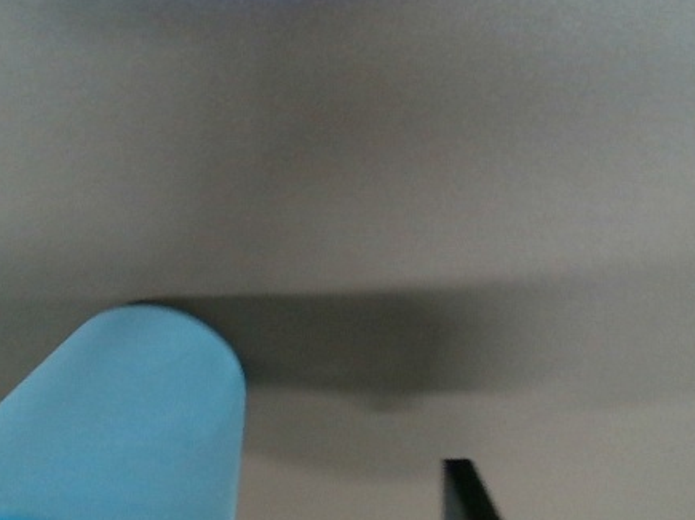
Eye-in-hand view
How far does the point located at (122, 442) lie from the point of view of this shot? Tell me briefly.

Estimated at 0.133 m.

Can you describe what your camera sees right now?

A smooth, plain light-blue object with a rounded end comes in from the lower left, in front of a dim grey-beige background. A soft, dark shadow stretches to the right from beside it. A small dark piece pokes in at the bottom edge, and much of the view is blurry.

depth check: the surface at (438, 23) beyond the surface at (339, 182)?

no

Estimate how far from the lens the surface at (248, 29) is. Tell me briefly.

Roughly 0.143 m.

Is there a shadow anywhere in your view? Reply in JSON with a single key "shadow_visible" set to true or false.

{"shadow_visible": true}

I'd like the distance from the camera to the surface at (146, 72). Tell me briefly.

Roughly 0.150 m.

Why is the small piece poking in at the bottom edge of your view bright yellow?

It isn't yellow; the small piece at the bottom edge is dark, nearly black.

